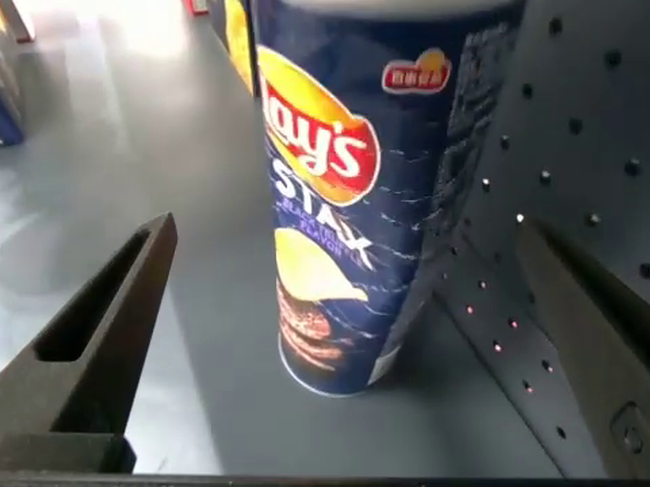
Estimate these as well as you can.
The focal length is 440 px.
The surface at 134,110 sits 403 millimeters from the camera.
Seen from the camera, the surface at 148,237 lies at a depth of 107 millimeters.
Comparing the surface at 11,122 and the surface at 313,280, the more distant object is the surface at 11,122.
